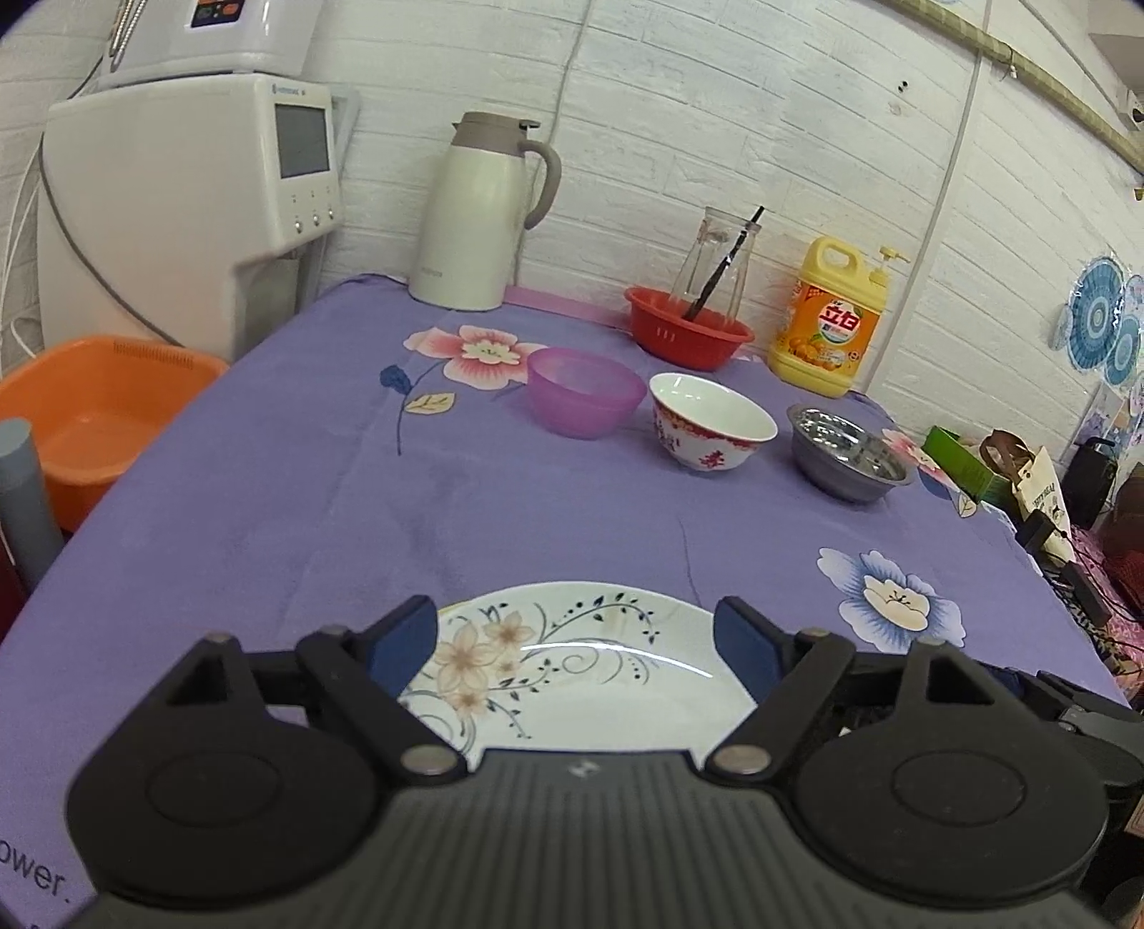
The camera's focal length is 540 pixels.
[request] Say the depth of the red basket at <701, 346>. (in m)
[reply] 0.648 m
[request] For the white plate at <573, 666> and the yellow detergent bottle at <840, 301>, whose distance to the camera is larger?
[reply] the yellow detergent bottle
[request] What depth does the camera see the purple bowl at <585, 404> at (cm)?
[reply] 39.7 cm
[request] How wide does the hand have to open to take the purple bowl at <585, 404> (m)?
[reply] 0.087 m
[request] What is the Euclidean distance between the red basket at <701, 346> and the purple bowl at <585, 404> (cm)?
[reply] 30.9 cm
